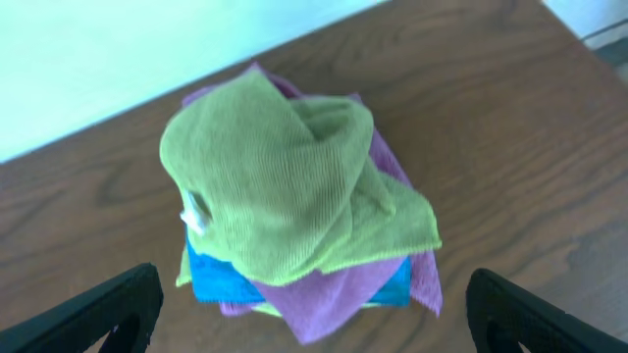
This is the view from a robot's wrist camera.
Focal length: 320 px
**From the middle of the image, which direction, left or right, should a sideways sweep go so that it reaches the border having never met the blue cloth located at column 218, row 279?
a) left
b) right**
b

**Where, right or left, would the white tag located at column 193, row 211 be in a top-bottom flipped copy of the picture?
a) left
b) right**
a

